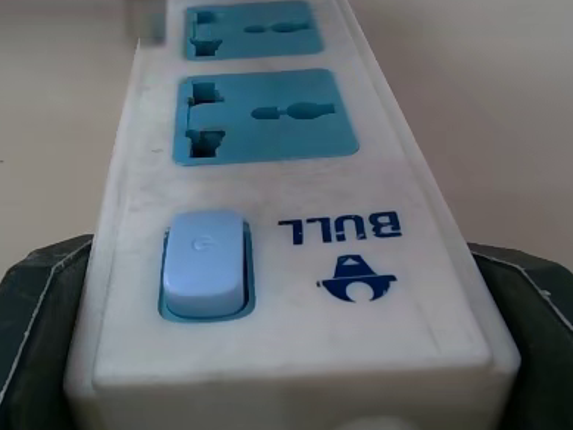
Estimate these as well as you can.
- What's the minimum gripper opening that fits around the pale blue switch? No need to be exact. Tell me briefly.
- Around 1 centimeter across.
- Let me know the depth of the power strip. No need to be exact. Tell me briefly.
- 7 centimeters or so.
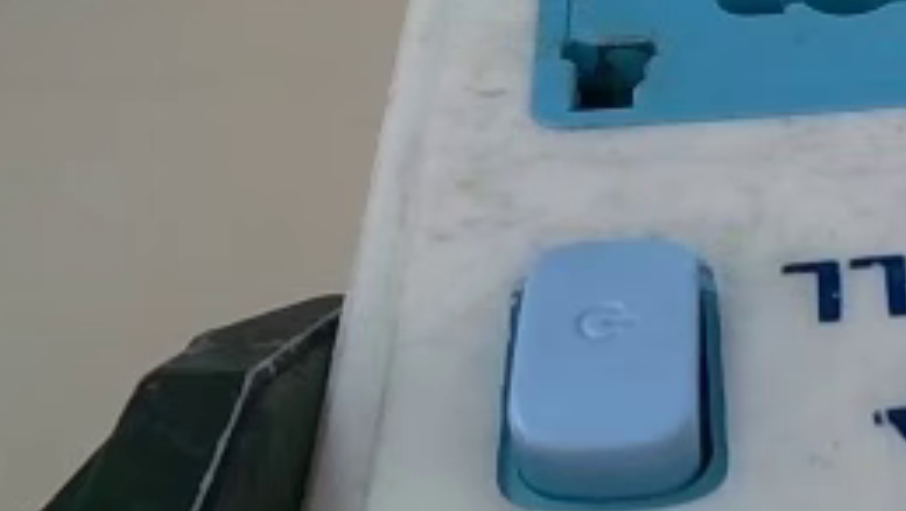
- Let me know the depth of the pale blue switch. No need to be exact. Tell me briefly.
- 8 centimeters or so.
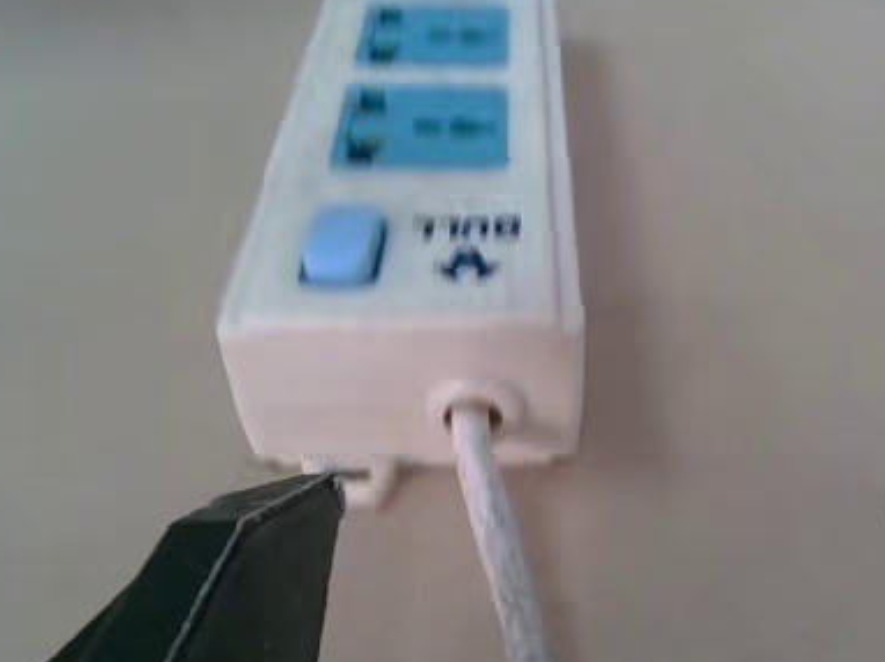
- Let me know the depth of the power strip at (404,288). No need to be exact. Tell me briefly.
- 15 centimeters or so.
